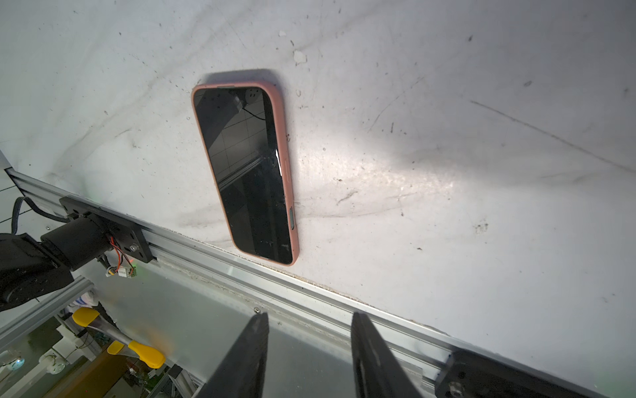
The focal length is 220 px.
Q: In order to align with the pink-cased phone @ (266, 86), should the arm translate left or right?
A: left
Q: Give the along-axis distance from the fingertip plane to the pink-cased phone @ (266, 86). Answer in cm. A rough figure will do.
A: 9
